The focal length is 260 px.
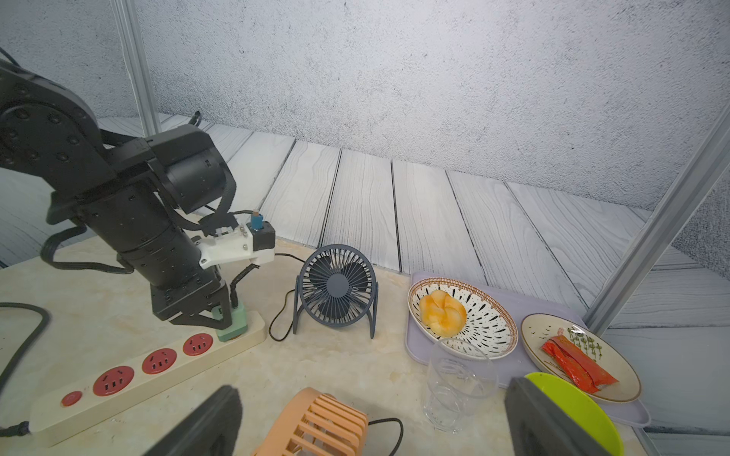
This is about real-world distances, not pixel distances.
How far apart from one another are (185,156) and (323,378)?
0.310 m

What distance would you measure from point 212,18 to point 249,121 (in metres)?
0.234

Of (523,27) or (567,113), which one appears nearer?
(523,27)

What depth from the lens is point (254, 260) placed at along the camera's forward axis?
0.329 m

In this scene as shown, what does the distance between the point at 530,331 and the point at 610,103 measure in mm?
530

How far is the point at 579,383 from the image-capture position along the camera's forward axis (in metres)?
0.399

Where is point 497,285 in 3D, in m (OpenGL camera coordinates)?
(0.318, -0.091, -0.598)

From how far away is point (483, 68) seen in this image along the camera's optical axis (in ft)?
1.948

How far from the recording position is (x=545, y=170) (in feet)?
2.294

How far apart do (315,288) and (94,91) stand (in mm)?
759

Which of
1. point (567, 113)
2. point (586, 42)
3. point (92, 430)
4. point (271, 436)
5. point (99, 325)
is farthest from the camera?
point (567, 113)

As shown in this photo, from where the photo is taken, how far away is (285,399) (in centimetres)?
34.1

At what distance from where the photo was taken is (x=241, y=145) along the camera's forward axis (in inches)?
29.19

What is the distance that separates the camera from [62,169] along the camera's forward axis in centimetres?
18.5

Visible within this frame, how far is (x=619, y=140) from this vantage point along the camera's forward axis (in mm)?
628

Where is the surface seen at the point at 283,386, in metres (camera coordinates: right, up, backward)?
(-0.108, -0.184, -0.354)

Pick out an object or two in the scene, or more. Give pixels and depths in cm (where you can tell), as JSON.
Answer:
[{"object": "orange fan", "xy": [316, 426], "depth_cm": 19.7}, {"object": "cream power strip", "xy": [51, 418]}, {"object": "dark blue desk fan", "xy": [337, 288], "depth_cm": 41.3}, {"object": "clear glass", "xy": [457, 383]}, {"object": "green plug", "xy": [233, 325], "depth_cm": 36.5}]

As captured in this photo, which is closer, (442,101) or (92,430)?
(92,430)
